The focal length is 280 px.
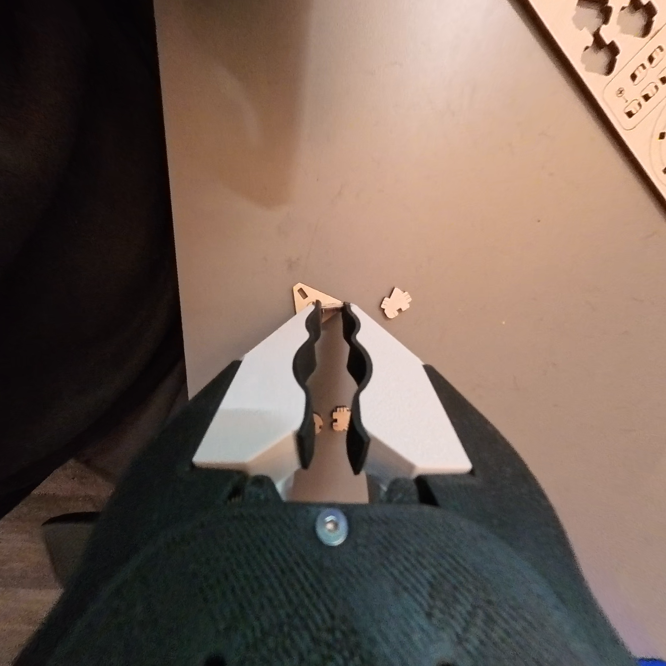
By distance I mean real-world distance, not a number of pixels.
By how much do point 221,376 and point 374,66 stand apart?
0.155m

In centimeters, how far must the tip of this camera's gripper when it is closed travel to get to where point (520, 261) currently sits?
10.8

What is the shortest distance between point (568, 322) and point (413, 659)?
19.1 centimetres

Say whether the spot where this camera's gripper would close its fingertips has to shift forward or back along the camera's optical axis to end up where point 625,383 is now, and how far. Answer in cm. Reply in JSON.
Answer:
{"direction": "forward", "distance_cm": 2.6}

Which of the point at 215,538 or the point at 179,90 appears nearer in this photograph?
the point at 215,538

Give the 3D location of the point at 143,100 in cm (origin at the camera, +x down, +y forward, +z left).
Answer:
(-11.2, 13.5, 9.1)

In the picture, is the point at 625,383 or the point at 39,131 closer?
the point at 39,131

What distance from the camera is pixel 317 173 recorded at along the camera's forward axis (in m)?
0.143

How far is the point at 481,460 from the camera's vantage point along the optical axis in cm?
6.5

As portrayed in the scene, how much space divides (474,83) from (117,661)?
212 mm

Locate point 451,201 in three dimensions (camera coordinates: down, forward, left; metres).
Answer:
(-0.069, 0.148, -0.062)

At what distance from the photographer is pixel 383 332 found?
11.1 cm

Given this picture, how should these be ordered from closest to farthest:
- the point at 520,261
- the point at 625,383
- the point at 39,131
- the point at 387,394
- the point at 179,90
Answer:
the point at 387,394
the point at 39,131
the point at 179,90
the point at 520,261
the point at 625,383

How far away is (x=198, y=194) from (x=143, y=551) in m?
0.150

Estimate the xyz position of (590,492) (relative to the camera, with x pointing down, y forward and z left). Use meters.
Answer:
(0.115, 0.202, -0.186)

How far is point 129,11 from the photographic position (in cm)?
12.8

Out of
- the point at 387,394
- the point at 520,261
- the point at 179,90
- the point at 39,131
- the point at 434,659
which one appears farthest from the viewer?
the point at 520,261

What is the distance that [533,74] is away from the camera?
133 mm

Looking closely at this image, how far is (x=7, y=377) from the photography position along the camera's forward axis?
0.420ft

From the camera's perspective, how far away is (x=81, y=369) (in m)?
0.152

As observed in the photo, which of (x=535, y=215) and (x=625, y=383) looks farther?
(x=625, y=383)

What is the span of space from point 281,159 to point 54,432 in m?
0.194

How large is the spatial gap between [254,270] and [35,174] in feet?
0.303

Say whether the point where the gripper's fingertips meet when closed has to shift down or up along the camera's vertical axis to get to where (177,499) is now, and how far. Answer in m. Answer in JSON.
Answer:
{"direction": "down", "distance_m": 0.049}

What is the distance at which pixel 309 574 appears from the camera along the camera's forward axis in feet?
0.145

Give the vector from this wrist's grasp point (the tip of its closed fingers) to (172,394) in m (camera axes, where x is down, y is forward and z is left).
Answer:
(0.060, 0.055, 0.119)

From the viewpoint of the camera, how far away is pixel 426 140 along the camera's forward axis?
5.50 inches
